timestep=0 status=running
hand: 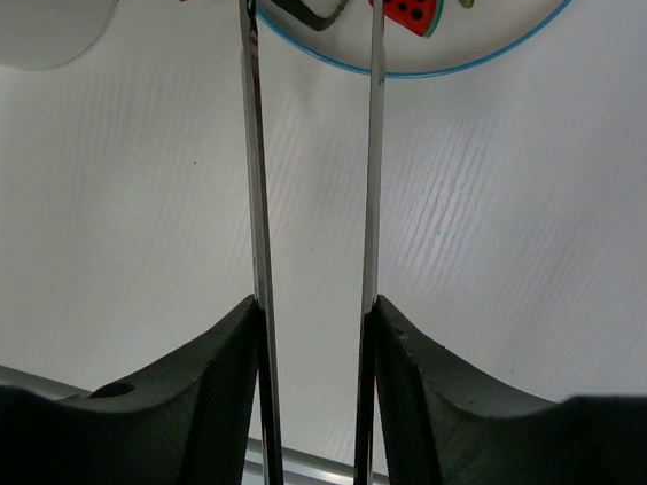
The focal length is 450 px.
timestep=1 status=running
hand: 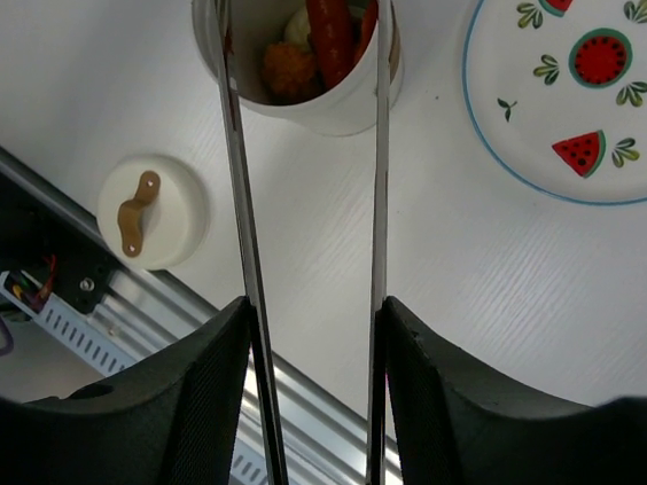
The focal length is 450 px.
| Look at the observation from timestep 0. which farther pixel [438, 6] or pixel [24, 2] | pixel [438, 6] |
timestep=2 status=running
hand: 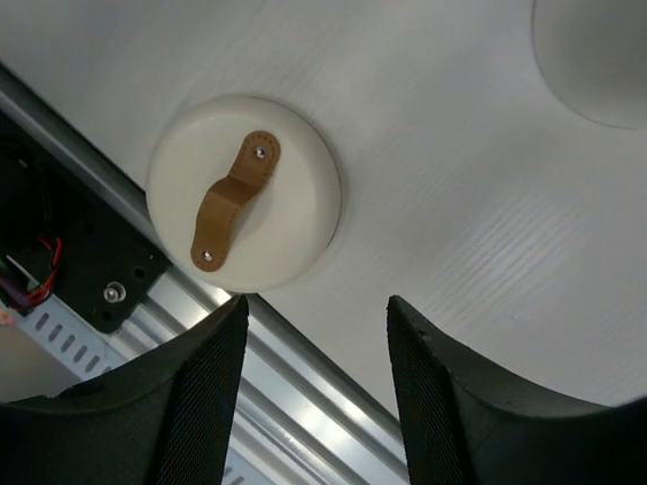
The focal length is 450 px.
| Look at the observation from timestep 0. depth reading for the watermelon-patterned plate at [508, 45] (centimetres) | 22 |
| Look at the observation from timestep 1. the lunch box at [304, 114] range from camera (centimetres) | 25 |
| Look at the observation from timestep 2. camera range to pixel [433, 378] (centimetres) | 9 |
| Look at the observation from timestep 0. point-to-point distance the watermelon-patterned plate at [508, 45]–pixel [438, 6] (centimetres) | 4 |
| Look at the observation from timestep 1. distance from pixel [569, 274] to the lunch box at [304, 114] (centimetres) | 25 |
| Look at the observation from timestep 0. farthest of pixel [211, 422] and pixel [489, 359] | pixel [489, 359] |
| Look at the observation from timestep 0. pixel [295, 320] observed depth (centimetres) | 28 |
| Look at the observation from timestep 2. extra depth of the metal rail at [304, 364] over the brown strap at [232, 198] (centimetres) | 7 |
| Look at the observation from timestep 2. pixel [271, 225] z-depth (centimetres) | 23 |
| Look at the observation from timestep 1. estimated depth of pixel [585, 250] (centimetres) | 35 |
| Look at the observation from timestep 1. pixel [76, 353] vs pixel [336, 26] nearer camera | pixel [336, 26] |
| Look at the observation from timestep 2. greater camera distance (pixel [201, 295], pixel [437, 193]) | pixel [201, 295] |
